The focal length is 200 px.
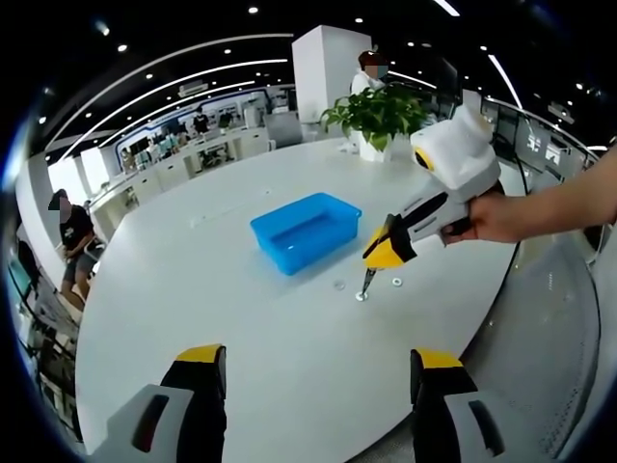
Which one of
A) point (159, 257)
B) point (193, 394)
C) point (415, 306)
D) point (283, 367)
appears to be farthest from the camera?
point (159, 257)

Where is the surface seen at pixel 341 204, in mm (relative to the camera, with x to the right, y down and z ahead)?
(42, -87, 383)

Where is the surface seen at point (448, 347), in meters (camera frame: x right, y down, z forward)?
(0.165, 0.125, 0.201)

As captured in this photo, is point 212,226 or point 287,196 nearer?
point 212,226

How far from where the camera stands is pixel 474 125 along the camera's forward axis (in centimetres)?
10.1

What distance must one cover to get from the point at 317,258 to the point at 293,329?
131 mm

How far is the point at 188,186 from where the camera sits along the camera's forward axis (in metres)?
0.766

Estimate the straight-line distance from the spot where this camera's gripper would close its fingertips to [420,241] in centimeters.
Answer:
13.0

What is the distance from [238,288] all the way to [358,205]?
1.067 feet

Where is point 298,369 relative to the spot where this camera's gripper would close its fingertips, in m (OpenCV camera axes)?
(-0.028, 0.081, 0.092)

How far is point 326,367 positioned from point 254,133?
2.668 m

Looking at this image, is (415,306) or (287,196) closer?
(415,306)

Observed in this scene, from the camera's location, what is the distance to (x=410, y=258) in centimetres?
20.2

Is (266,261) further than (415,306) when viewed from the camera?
Yes

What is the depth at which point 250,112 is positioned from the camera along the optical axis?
2.446m

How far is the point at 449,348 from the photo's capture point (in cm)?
20.0

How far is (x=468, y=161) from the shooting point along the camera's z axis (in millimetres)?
124

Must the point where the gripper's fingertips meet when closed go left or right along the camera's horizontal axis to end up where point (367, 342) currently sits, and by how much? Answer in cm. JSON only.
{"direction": "right", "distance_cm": 5.5}

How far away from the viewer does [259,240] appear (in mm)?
347

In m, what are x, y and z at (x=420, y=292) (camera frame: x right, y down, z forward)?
(0.150, 0.064, 0.273)

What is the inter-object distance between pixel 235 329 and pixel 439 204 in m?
0.300

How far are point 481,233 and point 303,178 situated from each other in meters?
0.566

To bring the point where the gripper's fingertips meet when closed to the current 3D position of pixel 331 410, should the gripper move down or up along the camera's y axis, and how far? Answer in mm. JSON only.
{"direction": "down", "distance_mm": 112}

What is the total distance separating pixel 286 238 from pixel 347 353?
244 mm

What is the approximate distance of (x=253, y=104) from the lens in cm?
440.1

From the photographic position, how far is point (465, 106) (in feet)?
0.335

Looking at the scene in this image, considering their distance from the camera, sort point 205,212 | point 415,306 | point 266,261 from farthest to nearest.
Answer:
point 205,212 > point 266,261 > point 415,306
